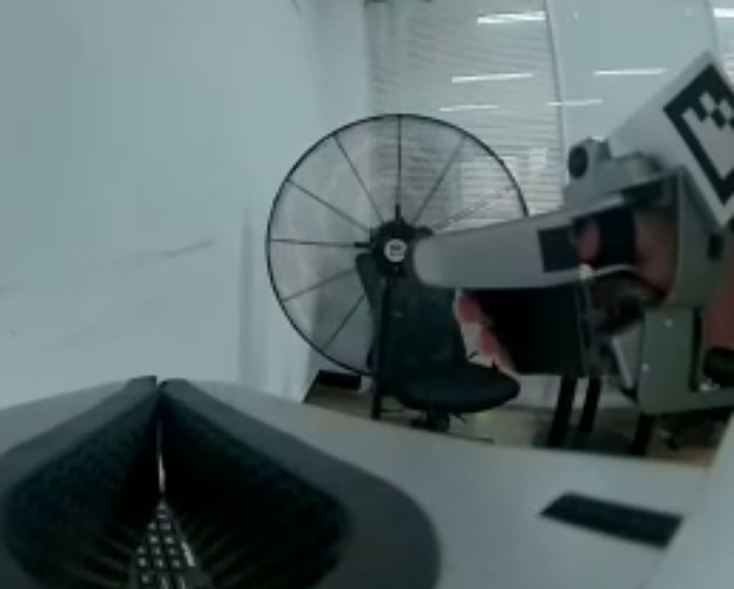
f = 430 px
(1) Depth comparison between pixel (263, 140) and pixel (200, 169): which is farther?
Solution: Pixel (263, 140)
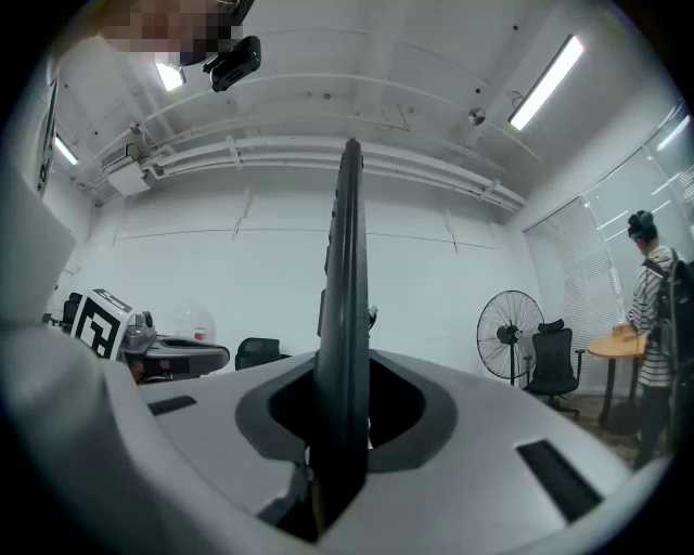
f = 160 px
(2) Depth comparison between pixel (495, 227) and pixel (410, 248): which is farther?
Solution: Pixel (495, 227)
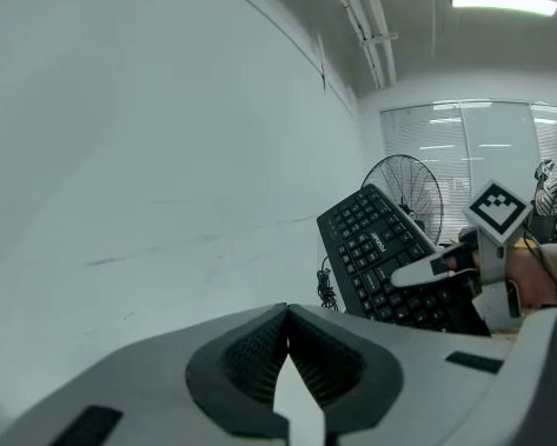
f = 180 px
(3) Depth comparison between pixel (243, 66) and the keyboard located at (378, 251): which is farther?
Solution: Pixel (243, 66)
